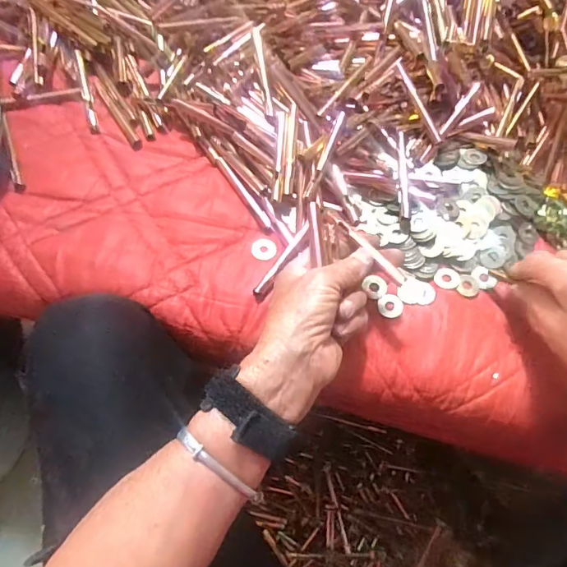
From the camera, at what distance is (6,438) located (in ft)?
2.39

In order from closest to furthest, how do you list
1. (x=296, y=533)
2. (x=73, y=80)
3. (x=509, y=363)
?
(x=509, y=363) → (x=73, y=80) → (x=296, y=533)

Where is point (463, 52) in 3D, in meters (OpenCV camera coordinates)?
(0.178, -0.229, 0.457)

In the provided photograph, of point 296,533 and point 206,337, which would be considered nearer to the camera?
point 206,337

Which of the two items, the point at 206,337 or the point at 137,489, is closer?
the point at 137,489

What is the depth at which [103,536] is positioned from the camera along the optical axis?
0.27 meters

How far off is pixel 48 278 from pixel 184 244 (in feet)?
0.39

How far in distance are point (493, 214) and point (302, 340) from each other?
0.23 meters

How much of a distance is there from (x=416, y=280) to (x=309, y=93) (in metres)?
0.21

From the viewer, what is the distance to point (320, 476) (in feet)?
2.04

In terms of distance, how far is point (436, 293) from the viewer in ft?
1.33

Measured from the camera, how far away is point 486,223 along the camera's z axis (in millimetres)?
416

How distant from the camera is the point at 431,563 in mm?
588

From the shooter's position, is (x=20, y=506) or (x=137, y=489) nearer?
(x=137, y=489)

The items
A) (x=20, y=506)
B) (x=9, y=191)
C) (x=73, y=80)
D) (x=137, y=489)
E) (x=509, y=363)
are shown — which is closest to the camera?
(x=137, y=489)

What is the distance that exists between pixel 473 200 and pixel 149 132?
0.32 m

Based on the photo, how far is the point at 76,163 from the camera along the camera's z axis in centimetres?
44.6

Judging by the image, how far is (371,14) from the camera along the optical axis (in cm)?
49.8

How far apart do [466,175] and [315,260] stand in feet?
0.61

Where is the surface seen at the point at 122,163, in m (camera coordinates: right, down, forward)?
(-0.157, -0.118, 0.452)

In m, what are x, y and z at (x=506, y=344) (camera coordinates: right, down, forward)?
(0.188, 0.052, 0.389)

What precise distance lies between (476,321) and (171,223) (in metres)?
0.28

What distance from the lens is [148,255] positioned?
407 millimetres
